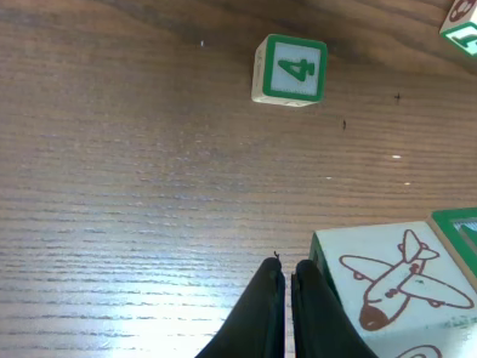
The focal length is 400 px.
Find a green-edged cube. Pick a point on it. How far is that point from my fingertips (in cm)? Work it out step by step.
Where the fingertips would meet: at (286, 279), depth ≈ 9.5 cm
Green-edged cube: at (291, 58), depth ≈ 18.6 cm
Forward = object depth - fingertip depth = 18.6 - 9.5 = 9.1 cm
Right of the fingertips ≈ 0.2 cm
Down from the fingertips ≈ -7.2 cm
Straight-line distance = √(forward² + right² + down²) = √(9.1² + 0.2² + (-7.2)²) = 11.6 cm
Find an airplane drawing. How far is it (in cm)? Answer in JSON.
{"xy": [399, 280], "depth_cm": 8.4}
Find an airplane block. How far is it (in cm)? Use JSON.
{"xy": [418, 314], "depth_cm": 7.8}
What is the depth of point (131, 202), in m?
0.196
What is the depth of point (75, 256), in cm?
18.9
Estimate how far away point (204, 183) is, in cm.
20.5
